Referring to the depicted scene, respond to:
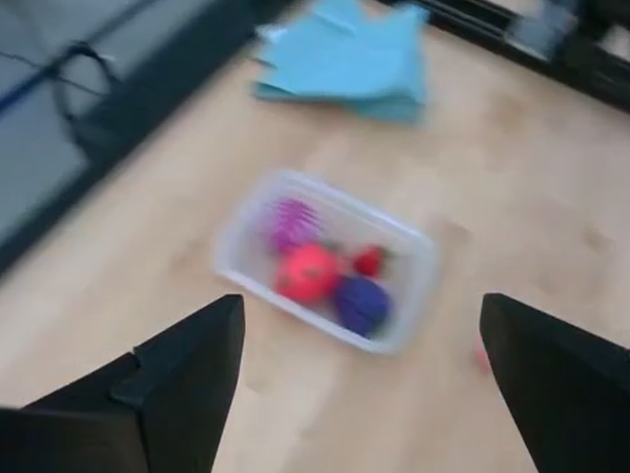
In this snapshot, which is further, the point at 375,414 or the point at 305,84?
the point at 305,84

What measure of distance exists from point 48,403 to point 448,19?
2.214ft

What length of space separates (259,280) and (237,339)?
32.5cm

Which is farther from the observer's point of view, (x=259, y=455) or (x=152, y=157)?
(x=152, y=157)

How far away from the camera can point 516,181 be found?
0.503 meters

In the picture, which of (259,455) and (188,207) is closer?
(259,455)

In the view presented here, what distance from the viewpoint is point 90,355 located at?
0.382 meters

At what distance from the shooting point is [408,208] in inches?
18.70

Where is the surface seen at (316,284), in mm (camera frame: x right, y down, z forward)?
(1, 41, 379)

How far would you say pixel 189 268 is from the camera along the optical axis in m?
0.426

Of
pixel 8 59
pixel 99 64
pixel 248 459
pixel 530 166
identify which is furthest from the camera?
pixel 8 59

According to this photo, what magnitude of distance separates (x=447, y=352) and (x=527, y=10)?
0.532 metres

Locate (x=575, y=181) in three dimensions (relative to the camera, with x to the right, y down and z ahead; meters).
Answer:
(0.303, -0.064, 0.509)

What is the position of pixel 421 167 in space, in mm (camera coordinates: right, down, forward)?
(120, -78, 503)

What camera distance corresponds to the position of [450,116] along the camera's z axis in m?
0.544

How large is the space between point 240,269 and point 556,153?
1.304ft

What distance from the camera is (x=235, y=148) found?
49.8cm

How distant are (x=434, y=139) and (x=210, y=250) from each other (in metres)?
0.288

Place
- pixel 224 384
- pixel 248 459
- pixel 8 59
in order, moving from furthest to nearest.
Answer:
pixel 8 59 > pixel 248 459 > pixel 224 384

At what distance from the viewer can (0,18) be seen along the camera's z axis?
184.5cm

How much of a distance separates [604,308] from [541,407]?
0.432 meters

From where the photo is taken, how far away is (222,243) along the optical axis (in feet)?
1.337

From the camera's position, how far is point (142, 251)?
1.414 feet
